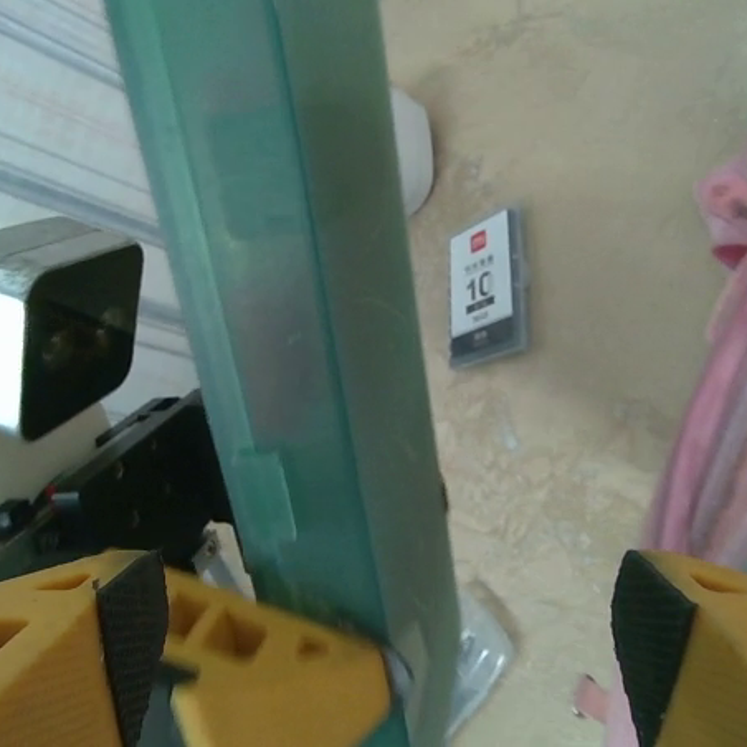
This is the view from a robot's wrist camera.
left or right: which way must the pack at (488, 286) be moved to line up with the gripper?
left
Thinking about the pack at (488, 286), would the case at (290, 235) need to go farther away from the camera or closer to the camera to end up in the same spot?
farther
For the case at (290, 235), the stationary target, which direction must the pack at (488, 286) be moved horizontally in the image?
left
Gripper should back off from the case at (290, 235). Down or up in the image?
down
